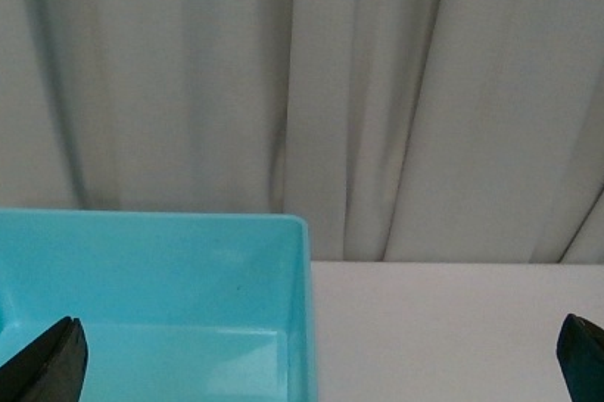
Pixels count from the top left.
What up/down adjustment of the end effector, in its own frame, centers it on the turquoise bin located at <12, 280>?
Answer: 20.7cm down
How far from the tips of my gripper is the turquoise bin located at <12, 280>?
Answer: approx. 39.7cm
